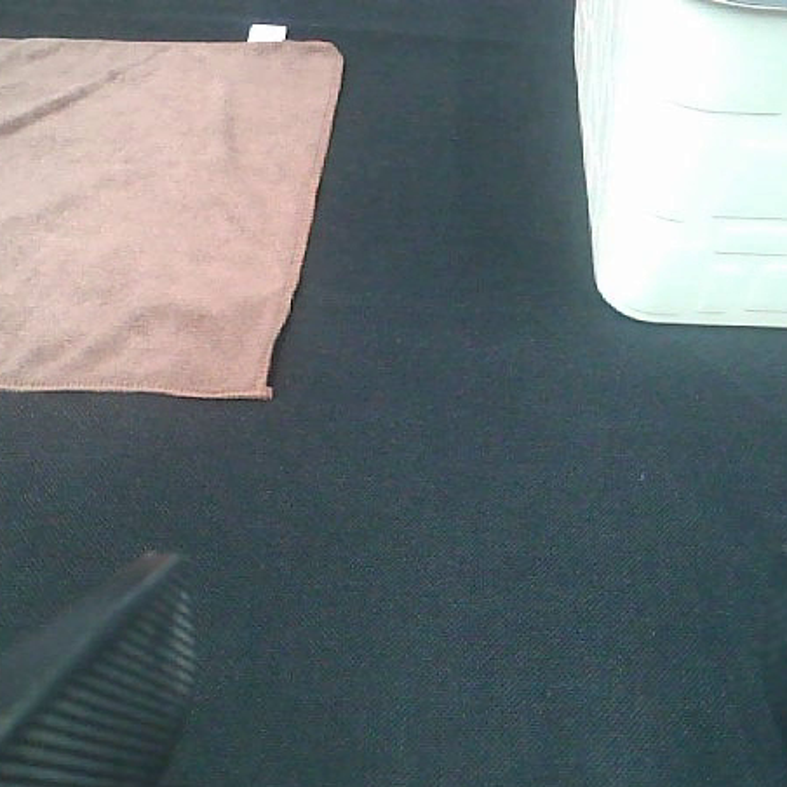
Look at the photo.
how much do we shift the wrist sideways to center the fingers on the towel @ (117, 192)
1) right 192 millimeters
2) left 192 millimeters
2)
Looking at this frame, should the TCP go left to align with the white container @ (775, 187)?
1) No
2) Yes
1)
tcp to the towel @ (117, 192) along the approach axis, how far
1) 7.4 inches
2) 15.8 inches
2)
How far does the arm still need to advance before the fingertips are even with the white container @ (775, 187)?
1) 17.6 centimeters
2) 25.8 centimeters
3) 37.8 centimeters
2)
